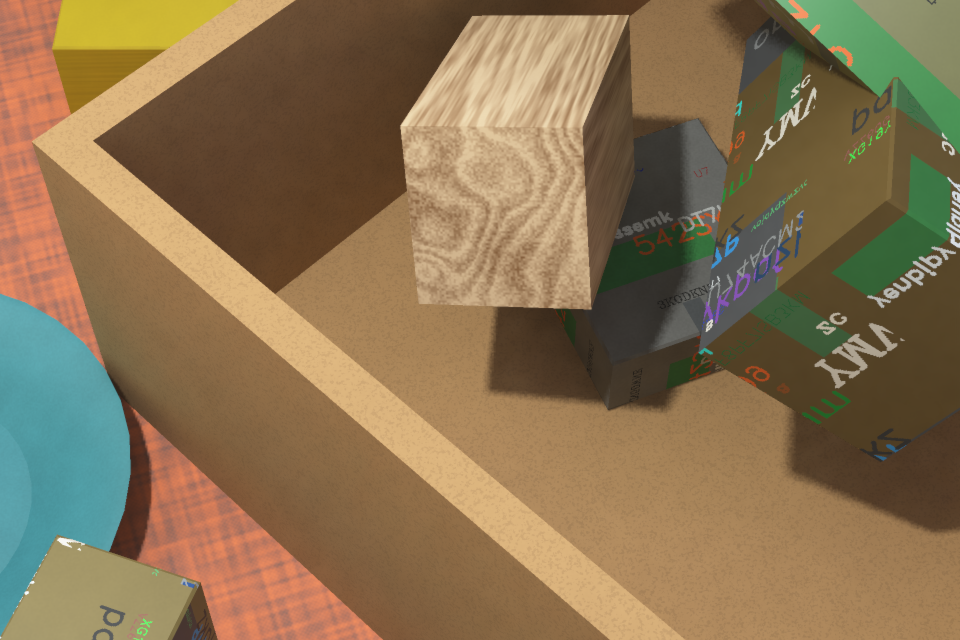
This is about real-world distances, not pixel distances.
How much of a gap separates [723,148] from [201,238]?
0.233 meters

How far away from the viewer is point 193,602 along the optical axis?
0.419 meters

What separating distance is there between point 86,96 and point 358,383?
239 millimetres

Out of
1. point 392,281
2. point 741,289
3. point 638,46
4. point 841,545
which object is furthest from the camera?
point 638,46

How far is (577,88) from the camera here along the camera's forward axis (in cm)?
47.9

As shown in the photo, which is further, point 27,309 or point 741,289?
point 27,309

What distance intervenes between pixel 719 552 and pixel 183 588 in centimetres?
17.2

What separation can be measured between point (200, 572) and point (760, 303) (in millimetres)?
189

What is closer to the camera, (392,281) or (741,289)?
(741,289)

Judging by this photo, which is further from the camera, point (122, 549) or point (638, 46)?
point (638, 46)

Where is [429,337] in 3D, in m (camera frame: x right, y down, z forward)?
(-0.016, 0.006, 0.559)

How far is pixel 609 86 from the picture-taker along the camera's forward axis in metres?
0.497

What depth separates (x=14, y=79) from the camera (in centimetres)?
62.8

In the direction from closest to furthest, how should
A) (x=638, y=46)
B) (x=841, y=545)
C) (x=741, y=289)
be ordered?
(x=741, y=289) < (x=841, y=545) < (x=638, y=46)

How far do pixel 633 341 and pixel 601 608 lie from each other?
0.161 m

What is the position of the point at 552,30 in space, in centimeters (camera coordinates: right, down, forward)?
(2.2, -8.8, 52.4)

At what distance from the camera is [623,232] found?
550mm

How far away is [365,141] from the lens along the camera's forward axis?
0.555 metres

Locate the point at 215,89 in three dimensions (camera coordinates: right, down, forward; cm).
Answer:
(-7.3, -6.4, 47.9)

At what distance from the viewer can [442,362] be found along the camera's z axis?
1.816ft

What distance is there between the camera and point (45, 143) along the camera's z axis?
0.453 metres

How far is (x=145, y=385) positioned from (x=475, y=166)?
0.422ft

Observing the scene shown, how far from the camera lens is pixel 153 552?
51.8cm
